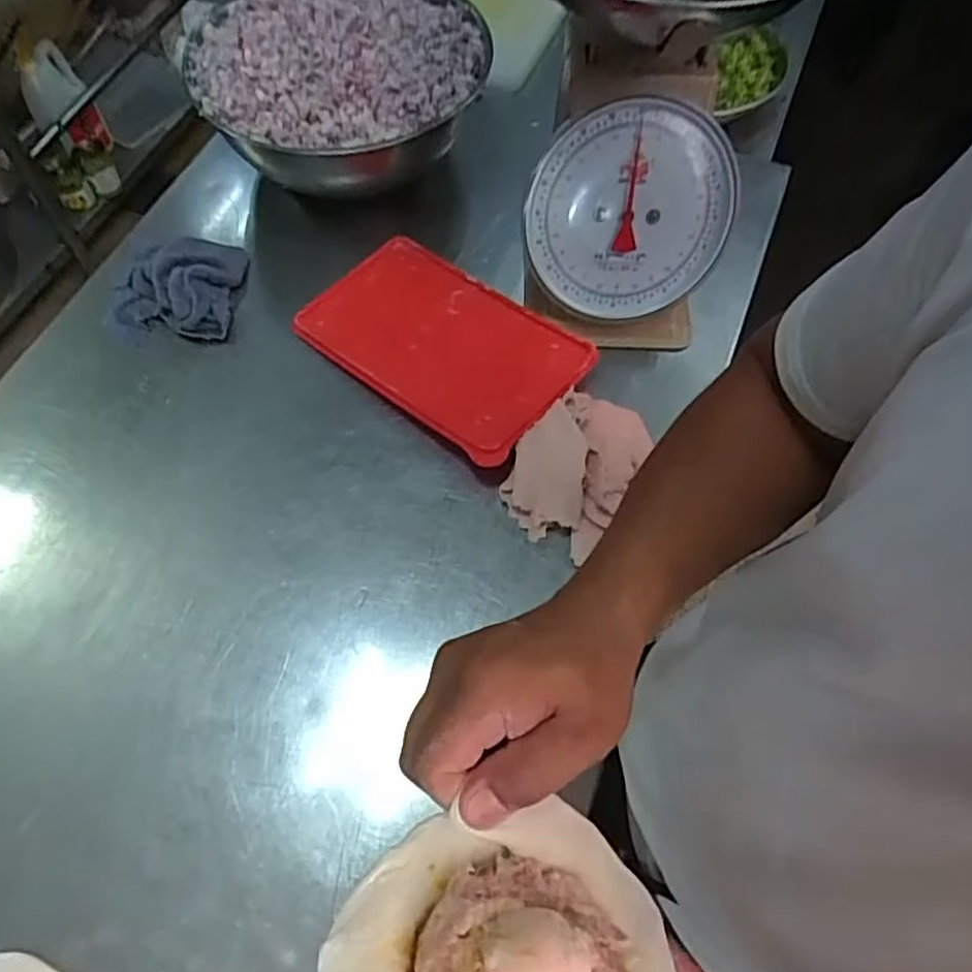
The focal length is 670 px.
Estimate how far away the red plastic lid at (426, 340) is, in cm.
70.7
